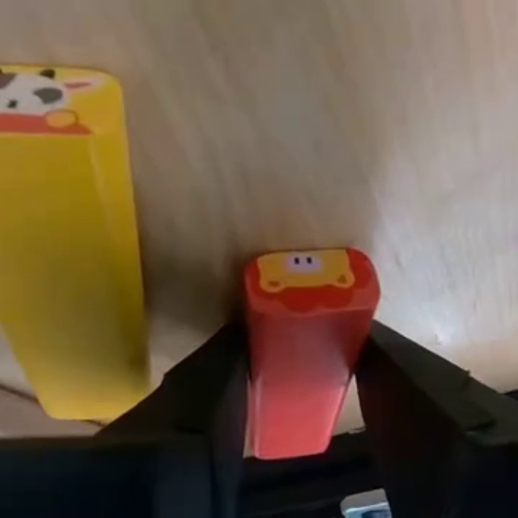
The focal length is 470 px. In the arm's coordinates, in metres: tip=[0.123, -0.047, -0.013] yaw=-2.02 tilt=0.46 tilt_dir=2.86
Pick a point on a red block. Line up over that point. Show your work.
Red block: at (304, 324)
Where the gripper would land: (300, 341)
Offset right in the image ~ -0.002 m
Offset up in the image ~ 0.023 m
Image right, in the arm's axes = (cos(yaw), sin(yaw)) = (cos(-2.02), sin(-2.02)) = (-0.434, -0.901)
Image up, in the arm's axes = (-sin(yaw), cos(yaw)) = (0.901, -0.434)
Move = offset right * image right + offset up * image up = -0.002 * (-0.434, -0.901) + 0.023 * (0.901, -0.434) = (0.022, -0.008) m
New position = tip + move = (0.123, -0.047) + (0.022, -0.008) = (0.145, -0.055) m
Length of the move = sqrt(0.022**2 + (-0.008)**2) = 0.023 m
Lined up before the move (within 0.02 m)? 0.023 >= 0.02, so no
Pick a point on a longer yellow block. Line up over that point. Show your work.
Longer yellow block: at (38, 230)
Where the gripper would land: (300, 341)
Offset right in the image ~ -0.042 m
Offset up in the image ~ 0.048 m
Image right, in the arm's axes = (cos(yaw), sin(yaw)) = (cos(-2.02), sin(-2.02)) = (-0.434, -0.901)
Image up, in the arm's axes = (-sin(yaw), cos(yaw)) = (0.901, -0.434)
Move = offset right * image right + offset up * image up = -0.042 * (-0.434, -0.901) + 0.048 * (0.901, -0.434) = (0.061, 0.017) m
New position = tip + move = (0.123, -0.047) + (0.061, 0.017) = (0.184, -0.030) m
Length of the move = sqrt(0.061**2 + 0.017**2) = 0.063 m
Lined up before the move (within 0.02 m)? 0.063 >= 0.02, so no
